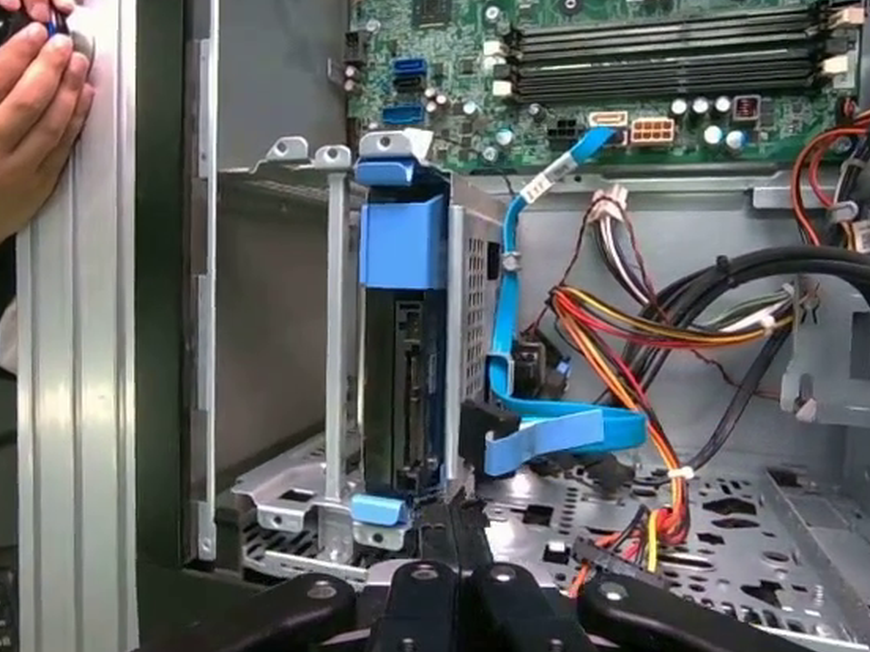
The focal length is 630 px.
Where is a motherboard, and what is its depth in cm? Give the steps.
Pixel: (694, 29)
Opposite edges: (347, 38), (859, 38)
Apparent span = 859 - 347 = 512 px
Physical span: about 23.9 cm
Depth = focal length * physical span / apparent span = 630 * 23.9 / 512 = 29.4 cm
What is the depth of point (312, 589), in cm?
11.0
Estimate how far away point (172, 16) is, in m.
0.196
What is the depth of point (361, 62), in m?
0.336
